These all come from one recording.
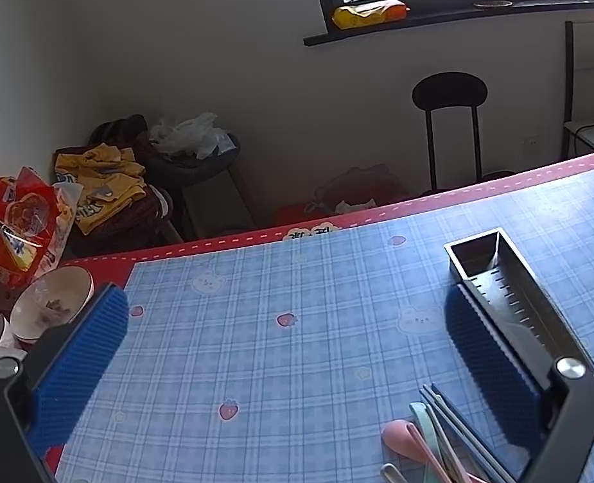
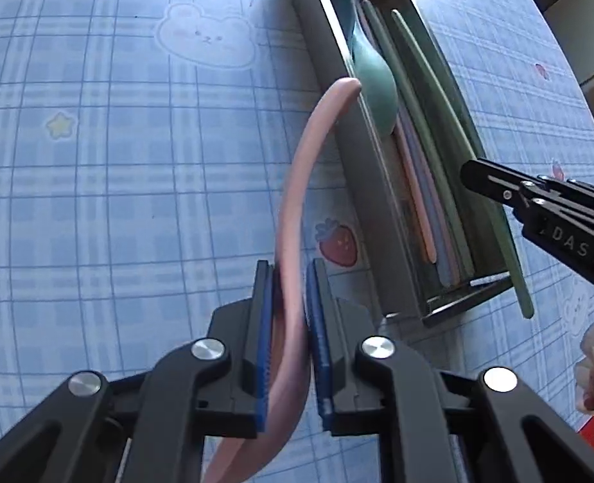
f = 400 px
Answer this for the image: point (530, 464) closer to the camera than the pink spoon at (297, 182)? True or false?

True.

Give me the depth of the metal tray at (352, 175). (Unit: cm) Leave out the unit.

24

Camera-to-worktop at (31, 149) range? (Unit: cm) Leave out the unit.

17

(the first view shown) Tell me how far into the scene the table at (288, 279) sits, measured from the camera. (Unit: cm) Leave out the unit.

65

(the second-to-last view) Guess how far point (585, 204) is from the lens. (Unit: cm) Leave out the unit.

58

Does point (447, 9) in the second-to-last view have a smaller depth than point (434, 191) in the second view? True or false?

False.

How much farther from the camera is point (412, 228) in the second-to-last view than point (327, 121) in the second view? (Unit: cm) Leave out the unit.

52

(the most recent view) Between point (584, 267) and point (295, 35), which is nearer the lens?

point (584, 267)

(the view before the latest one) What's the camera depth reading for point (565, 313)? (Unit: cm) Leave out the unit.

45

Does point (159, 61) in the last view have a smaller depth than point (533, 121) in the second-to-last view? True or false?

True.

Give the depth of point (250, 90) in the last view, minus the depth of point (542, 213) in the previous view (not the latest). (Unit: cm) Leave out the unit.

-37

